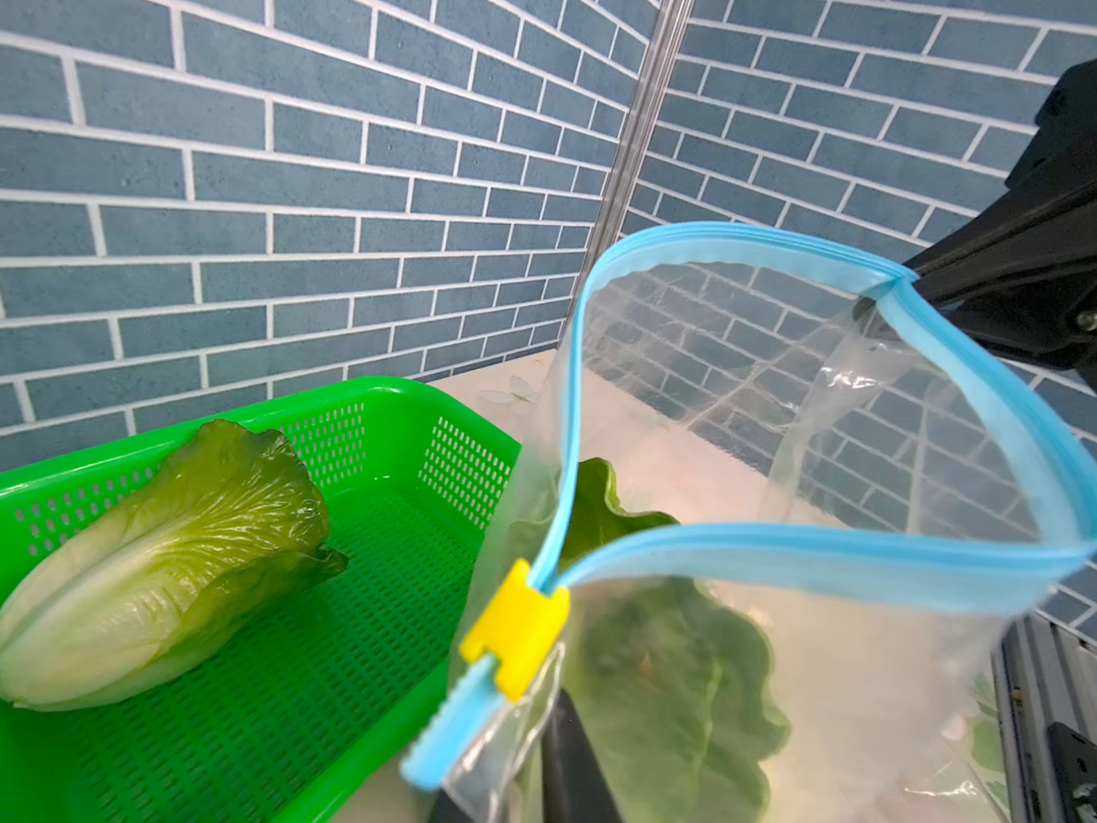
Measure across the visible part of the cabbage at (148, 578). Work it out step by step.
Physical size ≈ 9.7 cm
Edges: (106, 513), (202, 661)
Size in pixels = √((202 − 106)² + (661 − 513)²) = 176 px
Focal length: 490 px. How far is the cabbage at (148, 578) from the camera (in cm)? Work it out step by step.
Distance = focal length × physical size / size in pixels = 490 × 9.7 / 176 = 27.0 cm
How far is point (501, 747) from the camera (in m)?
0.072
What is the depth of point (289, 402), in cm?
39.8
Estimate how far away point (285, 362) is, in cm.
51.4
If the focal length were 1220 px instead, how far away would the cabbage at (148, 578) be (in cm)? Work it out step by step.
Distance = focal length × physical size / size in pixels = 1220 × 9.7 / 176 = 67.2 cm
